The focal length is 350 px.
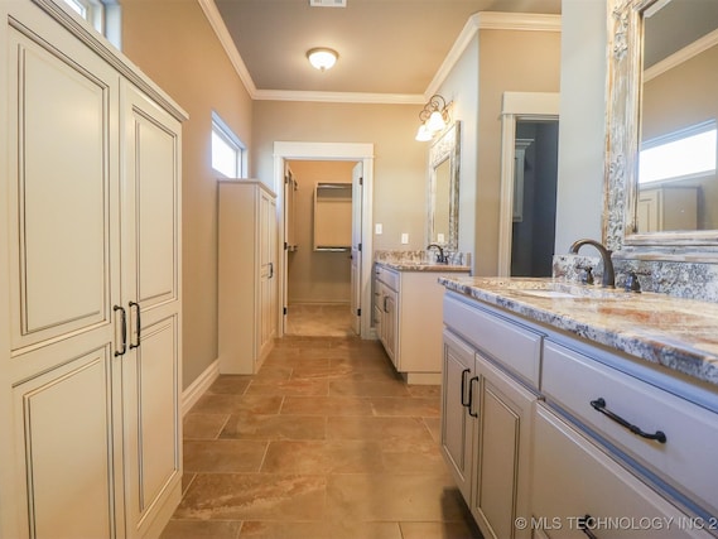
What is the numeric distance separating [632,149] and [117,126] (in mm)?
1742

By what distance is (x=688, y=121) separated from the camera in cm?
116

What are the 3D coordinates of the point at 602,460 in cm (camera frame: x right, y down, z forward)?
(47, 37, 70)

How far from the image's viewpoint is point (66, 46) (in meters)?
0.75

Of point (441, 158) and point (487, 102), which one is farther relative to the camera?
point (441, 158)

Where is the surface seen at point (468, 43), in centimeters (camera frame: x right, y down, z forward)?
(88, -183, 286)

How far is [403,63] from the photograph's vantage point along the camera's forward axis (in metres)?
3.31

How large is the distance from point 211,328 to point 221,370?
41 cm

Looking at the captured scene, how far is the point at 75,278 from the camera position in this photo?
803 mm

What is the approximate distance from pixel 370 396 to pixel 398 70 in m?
3.04

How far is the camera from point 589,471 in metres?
0.73

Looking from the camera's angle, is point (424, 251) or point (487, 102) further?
point (424, 251)

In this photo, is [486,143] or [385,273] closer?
[486,143]

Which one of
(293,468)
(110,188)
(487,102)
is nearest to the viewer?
(110,188)

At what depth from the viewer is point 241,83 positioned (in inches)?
136

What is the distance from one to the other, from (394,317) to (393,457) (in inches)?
50.6

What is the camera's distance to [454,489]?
1.61m

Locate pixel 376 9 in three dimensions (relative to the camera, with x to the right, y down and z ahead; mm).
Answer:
(122, -1907, 2551)

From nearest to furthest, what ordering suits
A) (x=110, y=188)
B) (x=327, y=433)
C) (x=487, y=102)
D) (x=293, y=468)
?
(x=110, y=188), (x=293, y=468), (x=327, y=433), (x=487, y=102)

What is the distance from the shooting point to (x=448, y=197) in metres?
3.30

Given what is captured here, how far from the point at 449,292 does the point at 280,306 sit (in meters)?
2.80

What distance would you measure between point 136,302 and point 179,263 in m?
0.35

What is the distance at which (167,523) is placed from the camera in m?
1.32
